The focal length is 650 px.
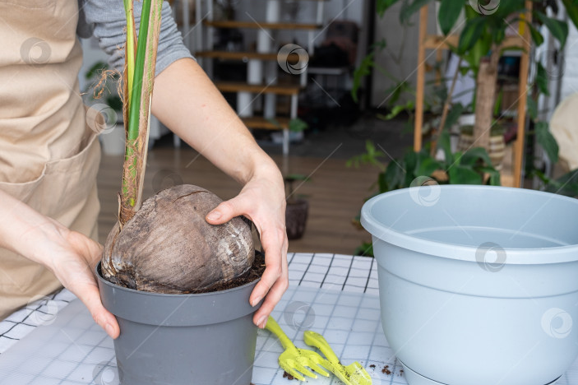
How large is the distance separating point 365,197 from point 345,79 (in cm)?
364

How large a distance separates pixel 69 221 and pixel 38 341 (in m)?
0.26

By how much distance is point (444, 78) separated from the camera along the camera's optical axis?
244 centimetres

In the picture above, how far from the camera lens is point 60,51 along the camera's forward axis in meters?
0.89

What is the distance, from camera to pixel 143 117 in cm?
60

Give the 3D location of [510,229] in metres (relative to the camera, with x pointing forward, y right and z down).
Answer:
(0.76, 0.26, 0.04)

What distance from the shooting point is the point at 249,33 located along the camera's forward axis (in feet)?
23.3

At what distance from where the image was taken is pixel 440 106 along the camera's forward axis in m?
2.59

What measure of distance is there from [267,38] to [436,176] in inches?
153

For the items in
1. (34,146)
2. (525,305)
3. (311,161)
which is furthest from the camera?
(311,161)

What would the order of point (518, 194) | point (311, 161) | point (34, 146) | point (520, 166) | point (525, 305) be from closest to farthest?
1. point (525, 305)
2. point (518, 194)
3. point (34, 146)
4. point (520, 166)
5. point (311, 161)

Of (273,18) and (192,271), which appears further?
(273,18)

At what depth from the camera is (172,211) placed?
61cm

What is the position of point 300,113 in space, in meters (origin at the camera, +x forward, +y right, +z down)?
(5.88, 0.10, -0.71)

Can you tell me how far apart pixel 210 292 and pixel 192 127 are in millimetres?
326

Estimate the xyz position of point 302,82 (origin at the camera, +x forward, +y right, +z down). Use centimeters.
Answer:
(581, 13, -98)

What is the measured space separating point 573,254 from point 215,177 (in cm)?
365

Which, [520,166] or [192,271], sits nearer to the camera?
[192,271]

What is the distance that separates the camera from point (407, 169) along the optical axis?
186 centimetres

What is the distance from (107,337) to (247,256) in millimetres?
260

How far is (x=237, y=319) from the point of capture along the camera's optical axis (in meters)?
0.61

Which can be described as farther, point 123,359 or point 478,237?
point 478,237

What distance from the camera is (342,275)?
100 centimetres
